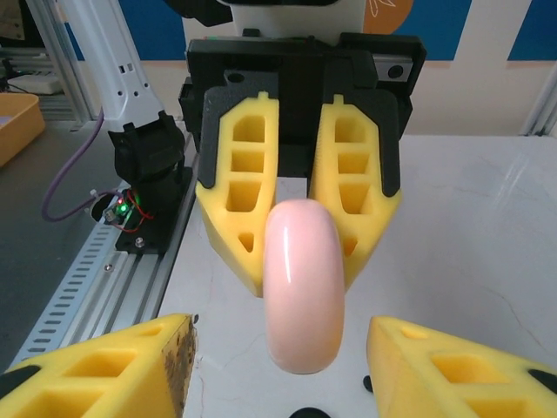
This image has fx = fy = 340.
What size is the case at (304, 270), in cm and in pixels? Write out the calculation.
True span ≈ 4.6 cm
Opposite edges: (304, 199), (304, 374)
Apparent span = 374 − 199 = 175 px
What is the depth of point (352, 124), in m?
0.117
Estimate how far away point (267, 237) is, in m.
0.090
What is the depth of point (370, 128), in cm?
11.4
